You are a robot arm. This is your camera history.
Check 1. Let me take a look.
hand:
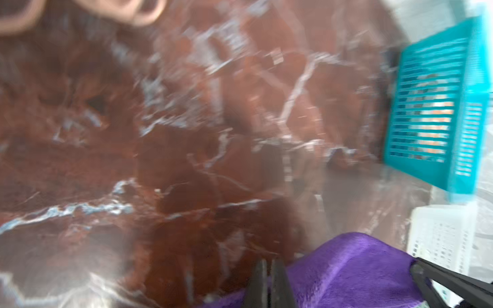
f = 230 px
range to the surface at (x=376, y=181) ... 14.5 inches
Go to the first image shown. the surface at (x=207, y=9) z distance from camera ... 6.1 inches
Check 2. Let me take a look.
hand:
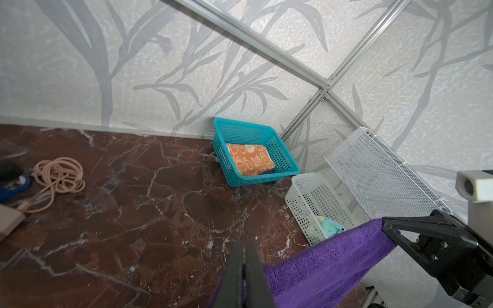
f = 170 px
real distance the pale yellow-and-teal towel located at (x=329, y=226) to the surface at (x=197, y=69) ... 27.4 inches
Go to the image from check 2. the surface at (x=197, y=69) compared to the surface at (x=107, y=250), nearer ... the surface at (x=107, y=250)
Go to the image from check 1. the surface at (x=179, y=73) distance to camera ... 6.0 inches
